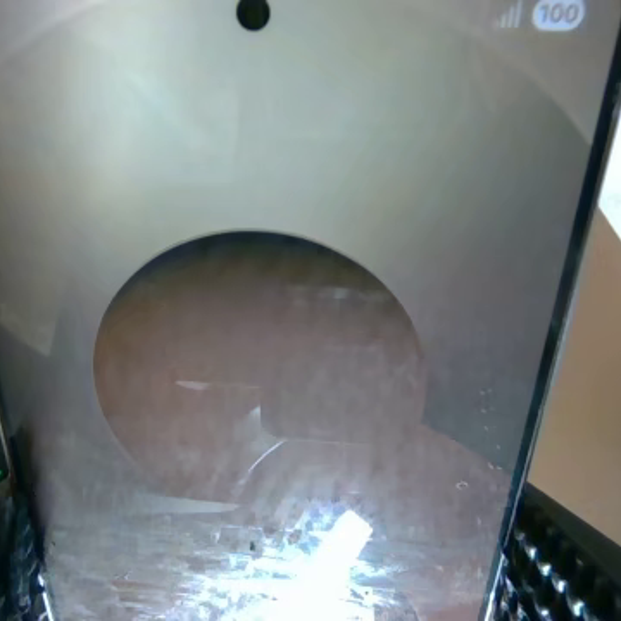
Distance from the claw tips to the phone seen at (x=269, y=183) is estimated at 5.6 centimetres.
